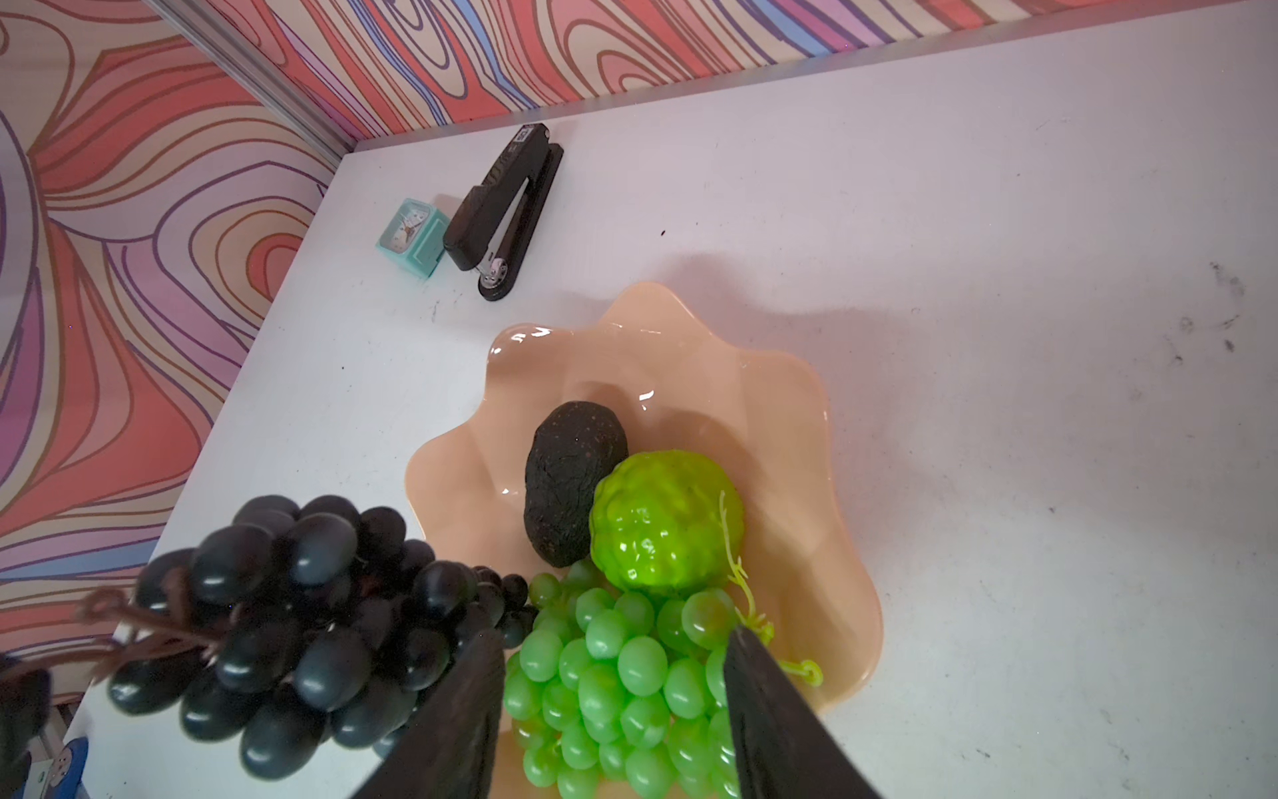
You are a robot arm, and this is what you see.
Q: If a function returns true when its first argument is nearer the camera, does `check(the dark avocado, the black stapler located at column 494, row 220)` return true?
A: yes
Q: Assuming identical actual sizes, which would cover fewer pixels: the dark avocado or the black stapler?
A: the black stapler
